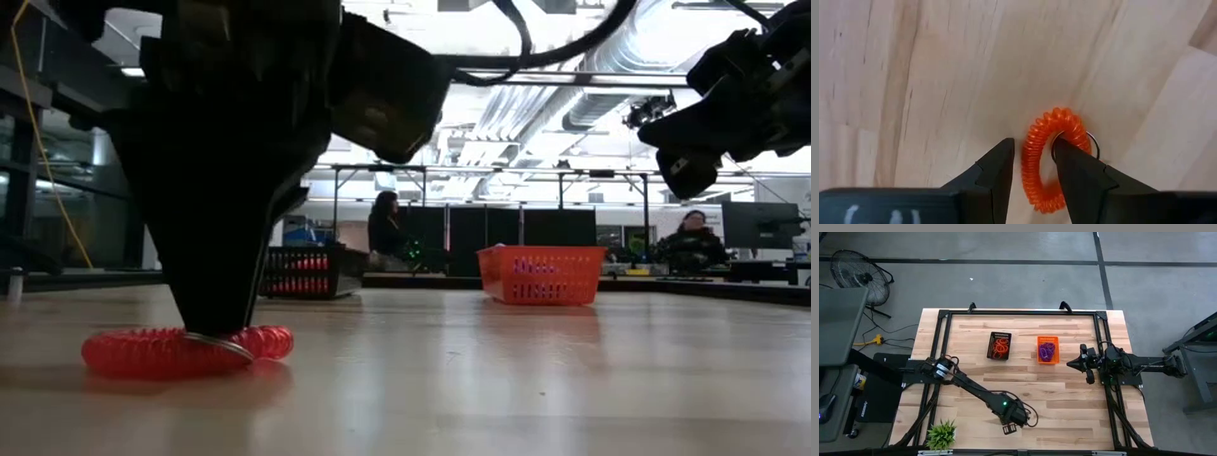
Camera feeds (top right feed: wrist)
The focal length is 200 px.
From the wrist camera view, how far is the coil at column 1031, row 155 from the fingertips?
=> Close to 10 mm.
